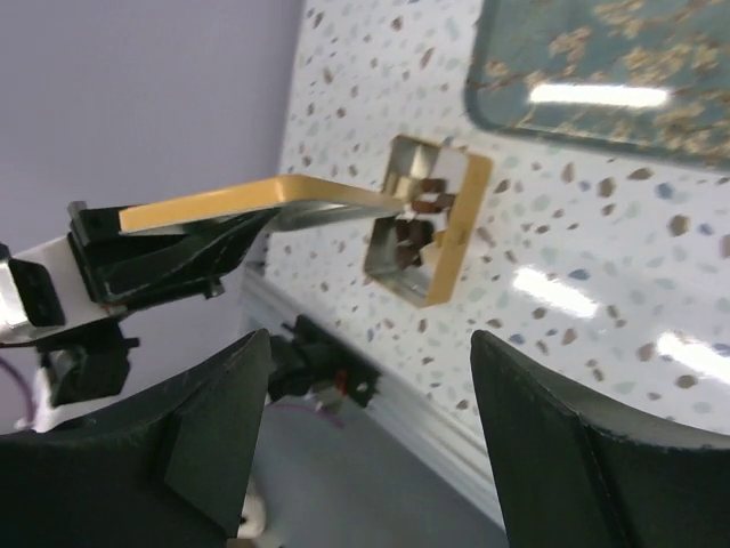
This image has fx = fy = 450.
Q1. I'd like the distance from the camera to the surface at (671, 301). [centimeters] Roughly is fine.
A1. 40

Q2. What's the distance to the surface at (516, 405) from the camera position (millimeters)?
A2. 100

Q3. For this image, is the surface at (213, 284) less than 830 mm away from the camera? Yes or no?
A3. Yes.

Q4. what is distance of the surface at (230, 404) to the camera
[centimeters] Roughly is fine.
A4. 10

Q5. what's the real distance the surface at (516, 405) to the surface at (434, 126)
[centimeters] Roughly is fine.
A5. 51

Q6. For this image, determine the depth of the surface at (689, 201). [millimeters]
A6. 384

